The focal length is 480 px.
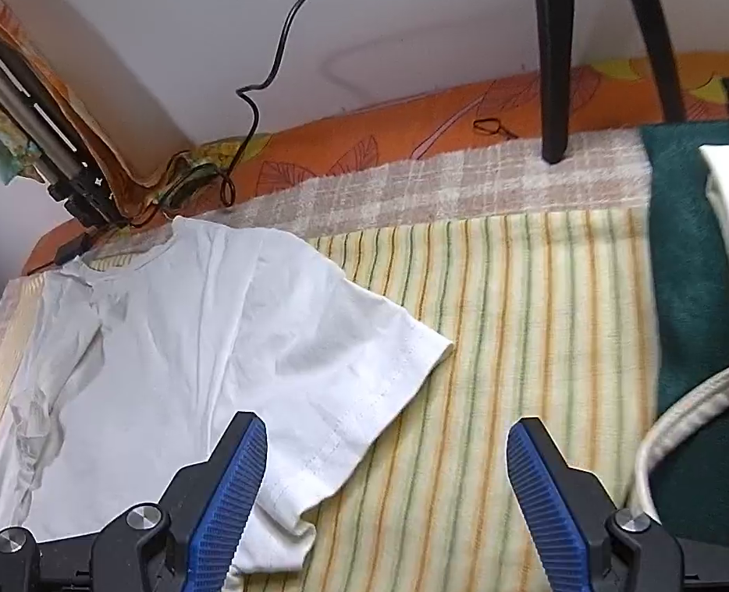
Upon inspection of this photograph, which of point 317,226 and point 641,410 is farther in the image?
point 317,226

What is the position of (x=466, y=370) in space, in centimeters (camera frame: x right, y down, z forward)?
(4.1, 3.0, 18.9)

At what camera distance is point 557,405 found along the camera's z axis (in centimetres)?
16.4

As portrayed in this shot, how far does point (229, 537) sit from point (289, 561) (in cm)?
10.3

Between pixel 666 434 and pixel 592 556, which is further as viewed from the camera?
pixel 666 434

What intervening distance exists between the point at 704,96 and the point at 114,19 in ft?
1.397

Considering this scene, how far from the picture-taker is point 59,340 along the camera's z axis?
1.166ft

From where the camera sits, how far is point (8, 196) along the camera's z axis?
0.510m

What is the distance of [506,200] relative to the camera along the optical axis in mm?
228

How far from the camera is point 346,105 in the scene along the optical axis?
0.348 metres

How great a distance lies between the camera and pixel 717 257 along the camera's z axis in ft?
0.426

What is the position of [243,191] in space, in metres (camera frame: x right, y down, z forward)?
(-0.091, -0.079, 0.350)

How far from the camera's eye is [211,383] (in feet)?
0.832

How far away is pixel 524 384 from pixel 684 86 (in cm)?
21.9

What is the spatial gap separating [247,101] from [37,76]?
0.197 m

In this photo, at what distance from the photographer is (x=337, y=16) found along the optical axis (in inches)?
11.39

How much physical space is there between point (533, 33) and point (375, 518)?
29.3 centimetres

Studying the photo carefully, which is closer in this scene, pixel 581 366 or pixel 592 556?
pixel 592 556

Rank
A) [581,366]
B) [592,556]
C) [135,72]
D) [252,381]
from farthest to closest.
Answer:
[135,72] > [252,381] > [581,366] > [592,556]

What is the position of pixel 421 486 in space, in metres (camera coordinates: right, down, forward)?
(0.022, 0.073, 0.174)

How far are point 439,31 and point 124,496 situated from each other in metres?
0.350

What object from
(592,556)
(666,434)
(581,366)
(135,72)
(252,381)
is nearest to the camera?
(592,556)

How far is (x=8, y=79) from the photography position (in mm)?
307
